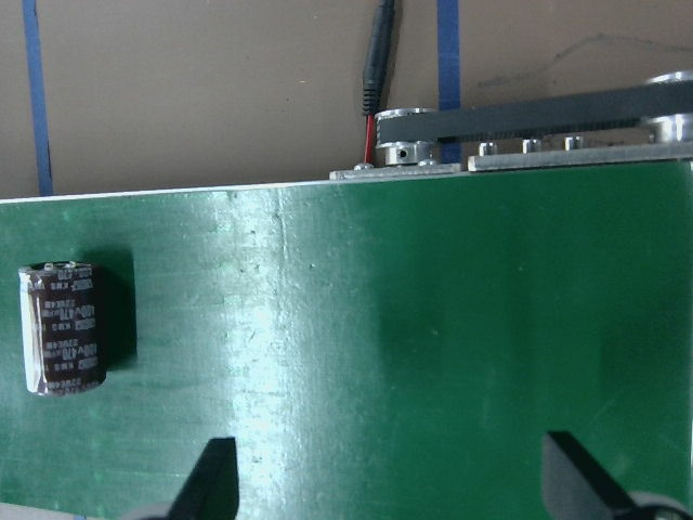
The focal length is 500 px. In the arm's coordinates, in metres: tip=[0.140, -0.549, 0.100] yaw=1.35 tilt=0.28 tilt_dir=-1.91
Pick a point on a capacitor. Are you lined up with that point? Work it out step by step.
Capacitor: pixel (63, 356)
Spot straight below the gripper: (404, 408)
Error right in the picture ~ -0.139 m
Error up in the picture ~ 0.018 m
Picture right, in the arm's axes = (cos(yaw), sin(yaw)) = (cos(1.35), sin(1.35)) = (0.219, 0.976)
Picture up, in the arm's axes = (-sin(yaw), cos(yaw)) = (-0.976, 0.219)
Move = error right * picture right + error up * picture up = -0.139 * (0.219, 0.976) + 0.018 * (-0.976, 0.219) = (-0.048, -0.132) m
New position = tip + move = (0.140, -0.549) + (-0.048, -0.132) = (0.092, -0.681) m
Distance to move = sqrt((-0.048)**2 + (-0.132)**2) = 0.140 m
Lined up (within 0.02 m)? 0.140 >= 0.02, so no
